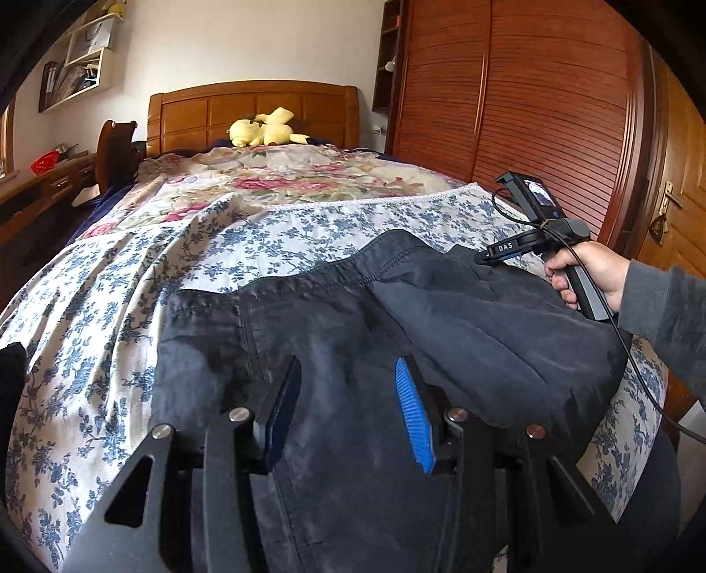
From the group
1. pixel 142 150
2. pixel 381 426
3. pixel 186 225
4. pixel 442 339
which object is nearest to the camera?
pixel 381 426

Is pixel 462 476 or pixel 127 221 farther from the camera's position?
pixel 127 221

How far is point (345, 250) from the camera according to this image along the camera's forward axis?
0.47m

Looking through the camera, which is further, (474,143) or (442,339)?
(474,143)

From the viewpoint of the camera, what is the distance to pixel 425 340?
0.761ft

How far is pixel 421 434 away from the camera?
0.07 meters

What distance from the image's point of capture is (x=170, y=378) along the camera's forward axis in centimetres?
17.4

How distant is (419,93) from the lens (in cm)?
122.5

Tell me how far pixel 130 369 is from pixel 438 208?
2.447 ft

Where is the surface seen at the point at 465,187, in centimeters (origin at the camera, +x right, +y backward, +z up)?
(38.3, -80.0, 35.3)

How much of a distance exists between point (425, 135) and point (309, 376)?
1.52m

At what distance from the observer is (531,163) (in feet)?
2.57

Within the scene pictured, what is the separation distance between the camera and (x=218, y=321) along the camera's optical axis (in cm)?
23.6

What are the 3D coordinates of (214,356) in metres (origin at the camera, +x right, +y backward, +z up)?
(-0.109, -0.195, -0.051)

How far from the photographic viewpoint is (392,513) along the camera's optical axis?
117mm

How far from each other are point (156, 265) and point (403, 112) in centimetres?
165.3

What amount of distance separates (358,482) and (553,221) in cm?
32.5

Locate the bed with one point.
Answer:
(110, 309)
